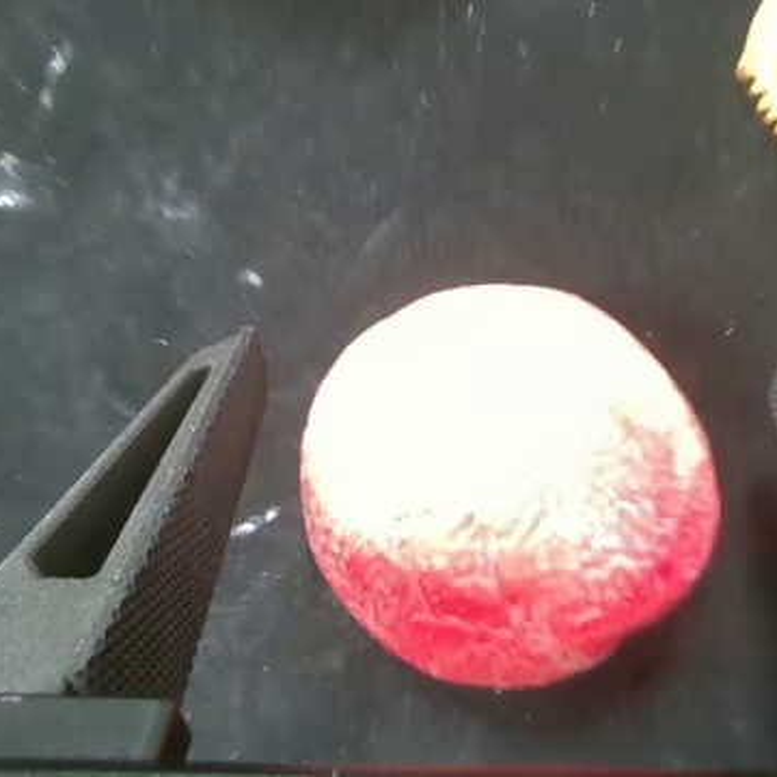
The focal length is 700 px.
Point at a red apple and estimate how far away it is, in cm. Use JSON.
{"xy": [510, 499], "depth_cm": 9.1}
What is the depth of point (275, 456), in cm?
16.0
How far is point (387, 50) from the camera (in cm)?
17.0
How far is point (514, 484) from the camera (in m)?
0.092
